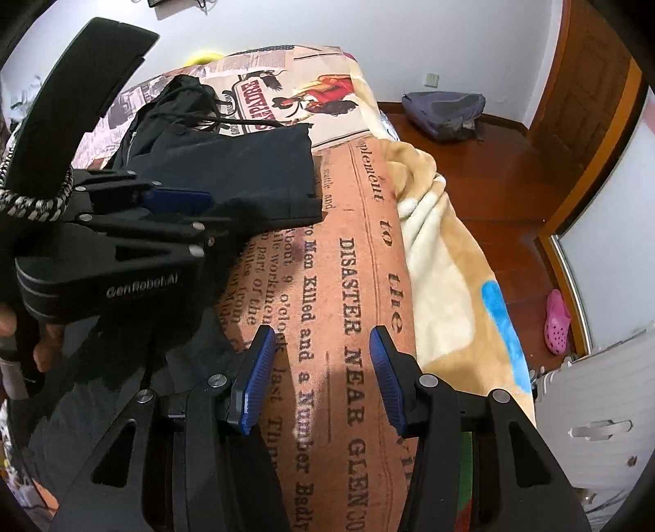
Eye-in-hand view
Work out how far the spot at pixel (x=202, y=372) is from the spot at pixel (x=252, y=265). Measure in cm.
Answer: 7.3 centimeters
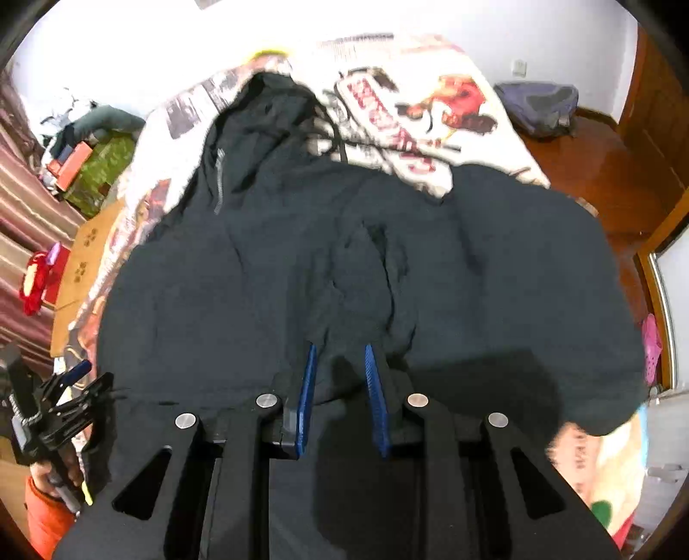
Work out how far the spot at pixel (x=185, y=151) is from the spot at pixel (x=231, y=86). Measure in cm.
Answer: 18.7 centimeters
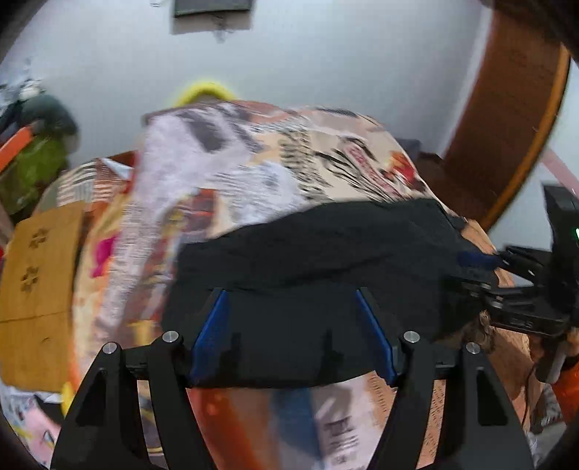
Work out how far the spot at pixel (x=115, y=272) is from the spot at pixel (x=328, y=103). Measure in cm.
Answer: 142.8 centimeters
